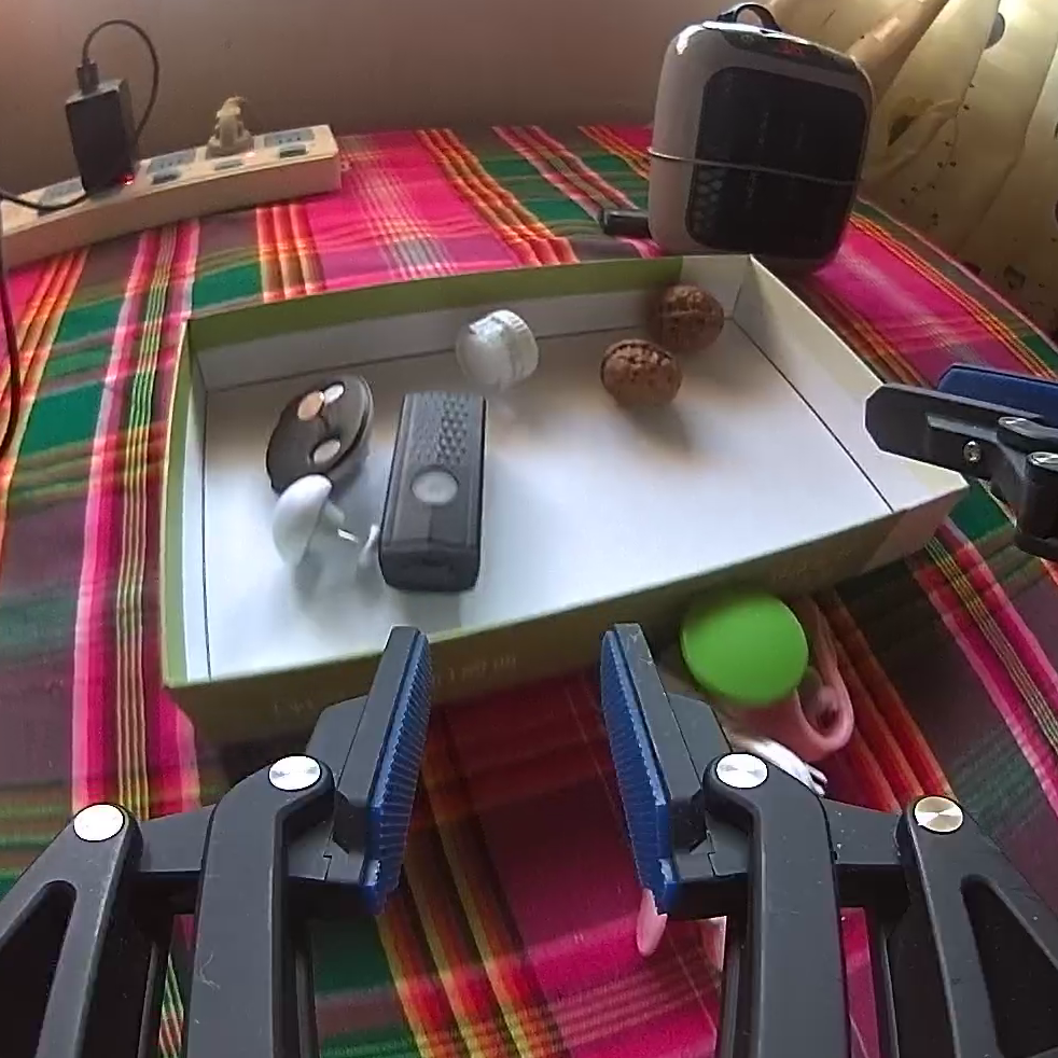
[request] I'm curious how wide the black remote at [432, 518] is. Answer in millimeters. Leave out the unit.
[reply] 26
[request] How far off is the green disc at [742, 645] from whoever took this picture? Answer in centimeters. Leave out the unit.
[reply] 15
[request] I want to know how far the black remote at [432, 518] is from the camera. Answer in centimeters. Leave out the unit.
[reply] 17
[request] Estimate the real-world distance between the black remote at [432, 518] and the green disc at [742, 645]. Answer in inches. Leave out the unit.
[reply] 3
